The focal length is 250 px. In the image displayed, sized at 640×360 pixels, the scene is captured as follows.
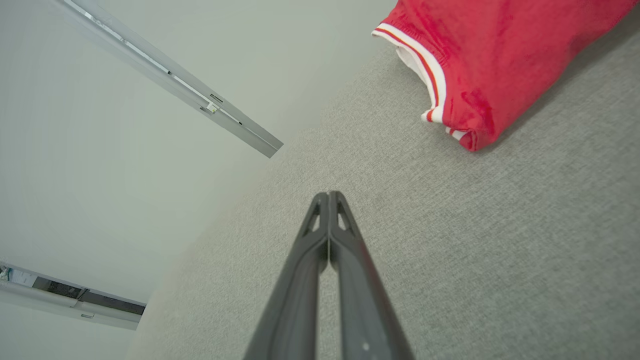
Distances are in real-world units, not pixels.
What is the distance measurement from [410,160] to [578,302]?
0.126 metres

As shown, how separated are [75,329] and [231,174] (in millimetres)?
757

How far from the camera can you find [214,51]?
0.638 meters

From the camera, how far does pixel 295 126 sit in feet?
2.585

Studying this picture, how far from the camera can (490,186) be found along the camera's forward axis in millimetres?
148

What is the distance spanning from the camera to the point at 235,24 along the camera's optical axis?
2.002 feet

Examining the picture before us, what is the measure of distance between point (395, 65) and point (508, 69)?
0.558 feet

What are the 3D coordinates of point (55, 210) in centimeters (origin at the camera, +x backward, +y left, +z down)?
(-80.8, 90.9, 10.7)

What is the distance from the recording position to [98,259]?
3.159ft

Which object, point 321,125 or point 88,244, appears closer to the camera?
point 321,125

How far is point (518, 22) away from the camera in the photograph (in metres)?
0.144

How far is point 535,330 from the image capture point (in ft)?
0.351

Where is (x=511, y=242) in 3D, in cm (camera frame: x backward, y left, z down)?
(-12.8, -10.1, 3.4)

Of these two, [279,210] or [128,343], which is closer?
[279,210]

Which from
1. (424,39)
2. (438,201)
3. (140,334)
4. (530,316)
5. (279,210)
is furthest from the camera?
(140,334)

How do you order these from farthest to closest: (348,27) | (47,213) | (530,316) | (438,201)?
(47,213)
(348,27)
(438,201)
(530,316)

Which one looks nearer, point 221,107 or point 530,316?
point 530,316

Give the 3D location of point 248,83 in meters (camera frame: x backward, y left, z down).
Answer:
(-0.695, 0.202, -0.270)

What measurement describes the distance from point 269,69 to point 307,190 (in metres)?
0.525

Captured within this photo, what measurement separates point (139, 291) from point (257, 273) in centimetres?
119.8

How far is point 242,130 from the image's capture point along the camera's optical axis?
0.772m

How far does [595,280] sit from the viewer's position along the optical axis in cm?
10.0

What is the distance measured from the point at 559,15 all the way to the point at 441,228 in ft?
0.457
